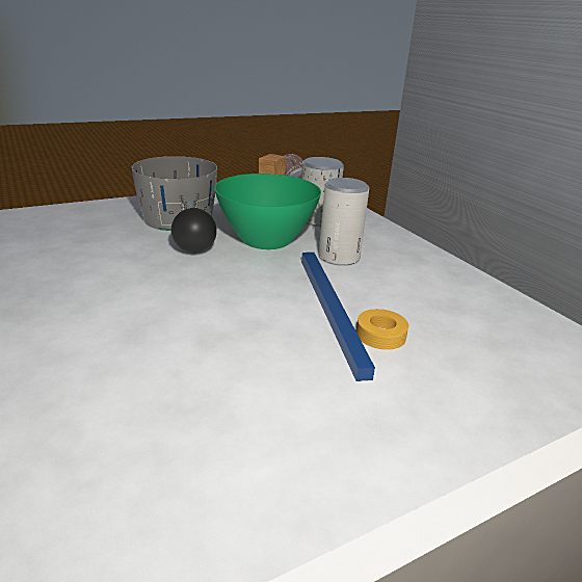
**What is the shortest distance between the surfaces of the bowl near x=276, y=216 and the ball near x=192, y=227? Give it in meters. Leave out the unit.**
0.021

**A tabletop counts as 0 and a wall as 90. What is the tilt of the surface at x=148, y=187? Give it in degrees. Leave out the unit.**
85

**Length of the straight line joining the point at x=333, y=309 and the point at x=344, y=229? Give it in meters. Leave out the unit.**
0.166

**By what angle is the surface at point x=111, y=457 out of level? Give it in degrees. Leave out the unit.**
0

